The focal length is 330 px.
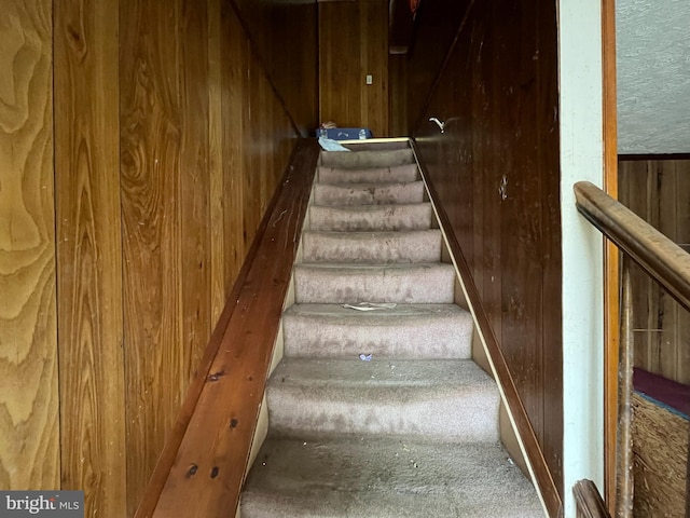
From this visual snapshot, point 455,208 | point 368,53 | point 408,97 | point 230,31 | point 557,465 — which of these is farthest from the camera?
point 368,53

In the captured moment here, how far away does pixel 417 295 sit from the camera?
1.56m

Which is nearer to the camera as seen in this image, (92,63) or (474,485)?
(92,63)

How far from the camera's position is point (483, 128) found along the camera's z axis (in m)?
1.20

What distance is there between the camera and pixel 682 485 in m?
1.26

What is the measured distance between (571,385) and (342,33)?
4.79 meters

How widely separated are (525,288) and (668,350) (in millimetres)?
2508

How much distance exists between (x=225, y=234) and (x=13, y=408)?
0.79 m

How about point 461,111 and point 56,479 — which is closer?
point 56,479

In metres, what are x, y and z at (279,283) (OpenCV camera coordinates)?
(-0.28, 0.10, 1.41)

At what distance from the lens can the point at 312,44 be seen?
3750 millimetres

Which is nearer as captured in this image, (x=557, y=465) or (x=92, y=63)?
(x=92, y=63)

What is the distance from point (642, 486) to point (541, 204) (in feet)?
4.51

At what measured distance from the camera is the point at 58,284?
1.80 feet

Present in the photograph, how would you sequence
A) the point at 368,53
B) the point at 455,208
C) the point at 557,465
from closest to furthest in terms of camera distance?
the point at 557,465 < the point at 455,208 < the point at 368,53

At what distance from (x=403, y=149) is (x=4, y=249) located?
108 inches

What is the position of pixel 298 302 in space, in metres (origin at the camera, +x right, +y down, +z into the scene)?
(-0.23, 0.21, 1.58)

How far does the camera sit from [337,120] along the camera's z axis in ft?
14.1

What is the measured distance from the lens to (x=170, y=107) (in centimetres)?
87

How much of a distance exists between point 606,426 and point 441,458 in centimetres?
45

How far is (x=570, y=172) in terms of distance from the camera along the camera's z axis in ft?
2.51

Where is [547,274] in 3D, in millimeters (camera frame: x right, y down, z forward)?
(511, 40, 828)

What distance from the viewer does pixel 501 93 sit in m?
1.04
